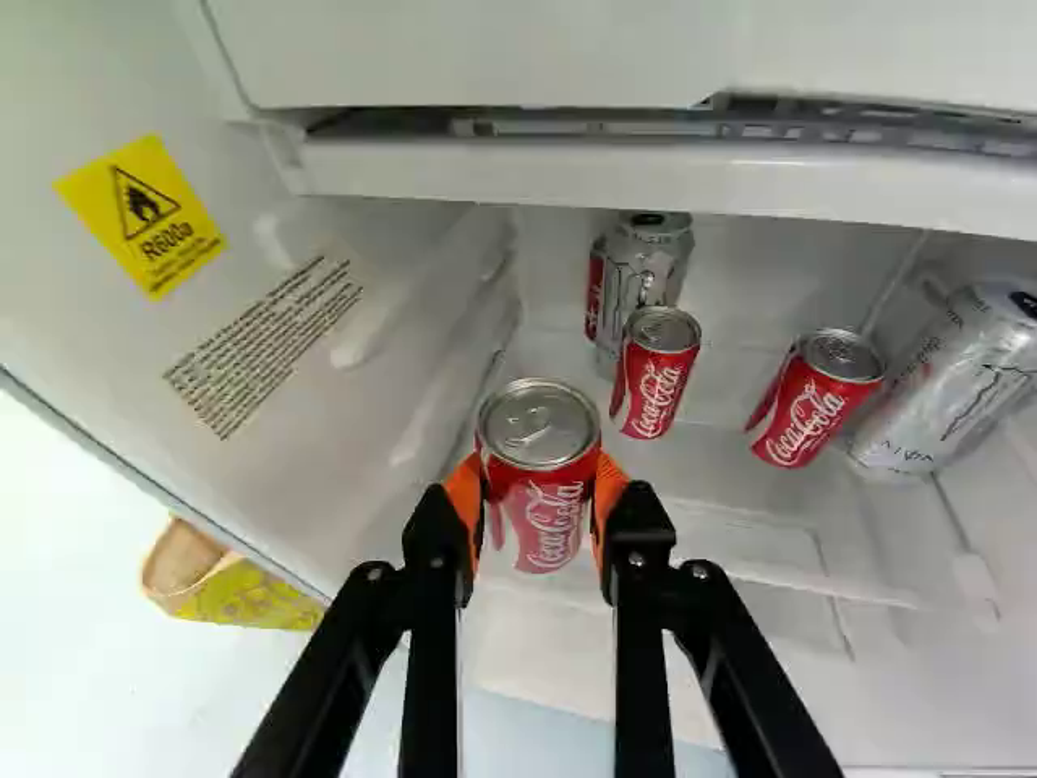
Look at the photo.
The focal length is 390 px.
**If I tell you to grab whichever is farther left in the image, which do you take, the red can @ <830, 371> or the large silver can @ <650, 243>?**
The large silver can

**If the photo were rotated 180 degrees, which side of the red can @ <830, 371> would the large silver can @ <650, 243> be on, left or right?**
Right

